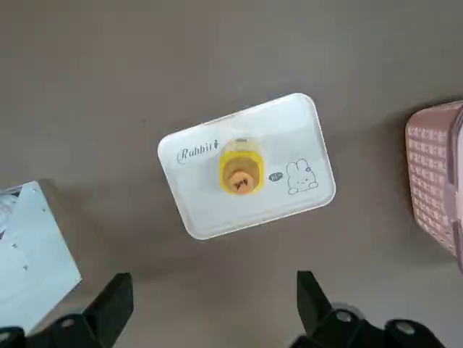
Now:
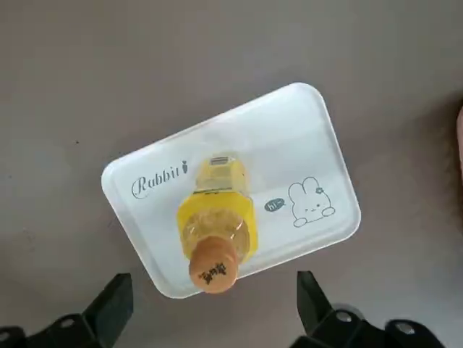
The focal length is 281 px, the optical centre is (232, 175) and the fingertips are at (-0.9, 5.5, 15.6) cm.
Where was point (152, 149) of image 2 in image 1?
[194, 129]
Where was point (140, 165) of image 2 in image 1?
[185, 140]
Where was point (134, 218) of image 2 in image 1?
[176, 177]
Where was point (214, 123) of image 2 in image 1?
[238, 116]
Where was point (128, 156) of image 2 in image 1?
[177, 133]
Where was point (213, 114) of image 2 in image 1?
[238, 109]
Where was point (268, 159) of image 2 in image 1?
[274, 144]
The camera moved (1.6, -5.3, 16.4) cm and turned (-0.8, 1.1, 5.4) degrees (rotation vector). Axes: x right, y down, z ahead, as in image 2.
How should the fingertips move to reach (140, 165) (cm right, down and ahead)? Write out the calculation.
Match in image 1: (185, 140)
Lens distortion: small
With the camera's turn undone = (185, 140) rotated by (0.8, -1.1, -5.4) degrees = (176, 141)
Disparity in x = 176 - 140 = 36 px
Pixels from centre = 176 - 232 = -56 px
Depth = (focal length * move right - pixels from centre * move ahead) / disparity = (281 * 1.6 - (-56) * 16.4) / 36 = (449.6 - (-918.4)) / 36 = 1368 / 36 = 38.0 cm
Right of the camera = (x - centre x) * depth / focal length = (140 - 232) * 38.0 / 281 = -12.4 cm
Down from the camera = (y - centre y) * depth / focal length = (165 - 175) * 38.0 / 281 = -1.4 cm
From the fingertips = (right, down, depth) - fingertips = (-12.4, -1.4, 38.0) - (-0.9, 5.5, 15.6) = (-11.5, -6.9, 22.4) cm
Between the fingers? no
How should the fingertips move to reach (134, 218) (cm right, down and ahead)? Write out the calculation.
Match in image 1: (176, 177)
Lens distortion: small
With the camera's turn undone = (176, 177) rotated by (0.8, -1.1, -5.4) degrees = (171, 179)
Disparity in y = 179 - 218 = -39 px
Pixels from centre = 179 - 175 = 4 px
Depth = (focal length * move down - pixels from centre * move ahead) / disparity = (281 * (-5.3) - 4 * 16.4) / (-39) = (-1489.3 - 65.6) / (-39) = -1554.9 / (-39) = 39.9 cm
Right of the camera: about -14.1 cm
Down from the camera: about 6.2 cm
From the fingertips = (right, down, depth) - fingertips = (-14.1, 6.2, 39.9) - (-0.9, 5.5, 15.6) = (-13.2, 0.7, 24.3) cm
Between the fingers? no
